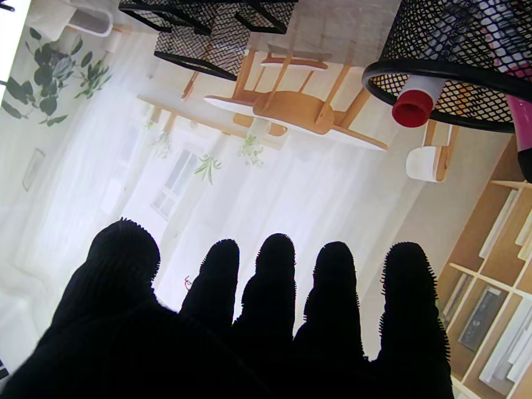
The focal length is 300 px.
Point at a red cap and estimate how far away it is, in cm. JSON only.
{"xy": [413, 106], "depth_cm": 12.0}
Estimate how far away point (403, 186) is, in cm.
41.0
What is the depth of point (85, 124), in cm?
91.0
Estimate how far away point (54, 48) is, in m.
1.051
